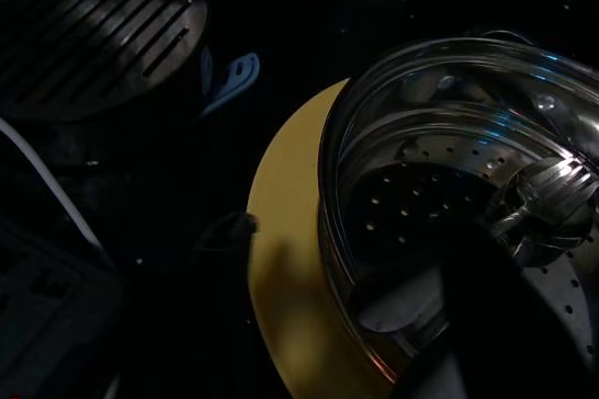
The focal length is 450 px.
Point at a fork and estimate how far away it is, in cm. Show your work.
Location: (546, 195)
Edges: (522, 181), (559, 223)
Size in the image = √((559 - 522)² + (223 - 181)²) = 56 px
True size ≈ 2.5 cm
Depth = focal length × true size / size in the image = 450 × 2.5 / 56 = 20.1 cm
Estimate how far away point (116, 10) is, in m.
0.236
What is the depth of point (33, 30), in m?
0.221
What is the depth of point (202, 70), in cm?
23.6
